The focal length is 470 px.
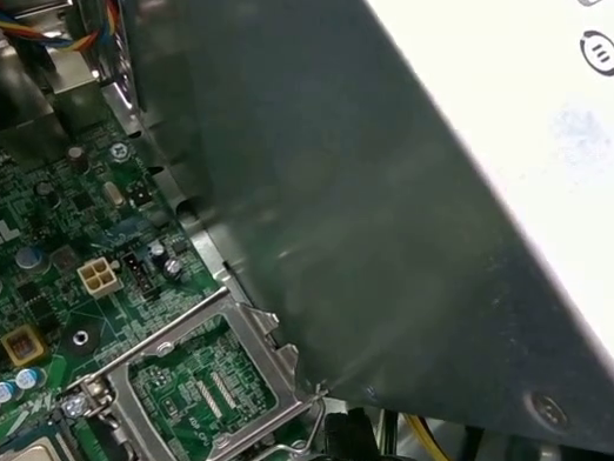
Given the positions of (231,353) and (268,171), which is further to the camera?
(231,353)

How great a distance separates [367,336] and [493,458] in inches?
5.56

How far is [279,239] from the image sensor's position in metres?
0.118

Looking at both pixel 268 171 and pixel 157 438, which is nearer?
pixel 268 171

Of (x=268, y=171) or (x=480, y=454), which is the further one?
(x=480, y=454)

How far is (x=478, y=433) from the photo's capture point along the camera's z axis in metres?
0.196

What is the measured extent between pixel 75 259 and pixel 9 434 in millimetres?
60

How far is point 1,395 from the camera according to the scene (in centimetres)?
14.5

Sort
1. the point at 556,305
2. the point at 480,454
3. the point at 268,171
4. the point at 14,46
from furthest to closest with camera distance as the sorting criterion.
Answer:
the point at 480,454 → the point at 14,46 → the point at 268,171 → the point at 556,305

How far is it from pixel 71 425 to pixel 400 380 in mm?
117

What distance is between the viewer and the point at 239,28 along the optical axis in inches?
3.18

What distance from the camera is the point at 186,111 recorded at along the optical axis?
0.437 feet

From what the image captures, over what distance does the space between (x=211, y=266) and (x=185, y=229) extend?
18 millimetres

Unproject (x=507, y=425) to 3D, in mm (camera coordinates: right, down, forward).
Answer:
(31, 30, 68)

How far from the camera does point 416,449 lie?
189mm

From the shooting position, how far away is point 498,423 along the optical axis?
0.071 meters

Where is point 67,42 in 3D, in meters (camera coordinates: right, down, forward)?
(-0.071, -0.056, 0.141)

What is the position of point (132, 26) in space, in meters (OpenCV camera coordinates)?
(-0.050, -0.058, 0.136)

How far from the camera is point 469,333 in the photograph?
65mm

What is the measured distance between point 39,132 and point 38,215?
0.101 feet

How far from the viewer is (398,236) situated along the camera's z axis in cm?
6.9

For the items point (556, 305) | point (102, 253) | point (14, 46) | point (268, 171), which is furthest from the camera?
point (102, 253)

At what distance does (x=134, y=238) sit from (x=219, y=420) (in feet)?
0.244
